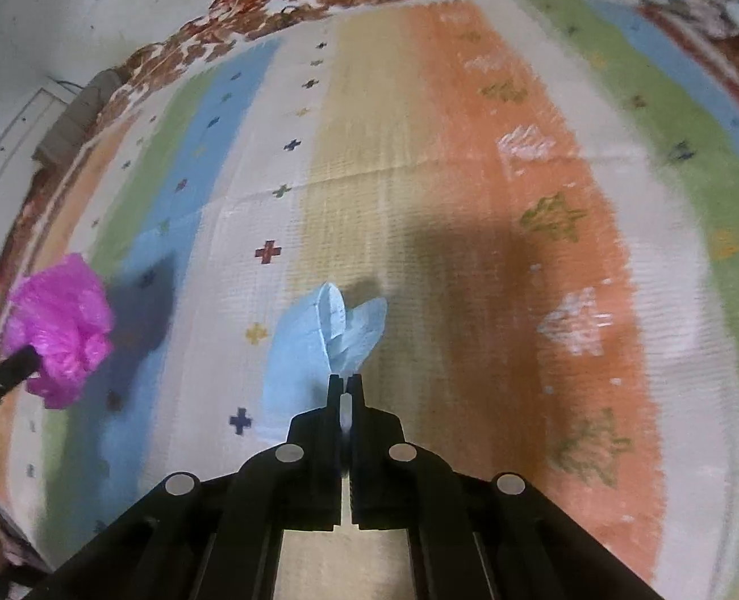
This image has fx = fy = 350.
- the surface at [589, 355] range from camera: 15 cm
- camera-to-surface at [310, 213] distance: 24 cm
- camera range to the surface at [370, 536]: 14 cm
- depth of the surface at [568, 240]: 18 cm
- more distant: the surface at [334, 580] or the surface at [212, 57]: the surface at [212, 57]
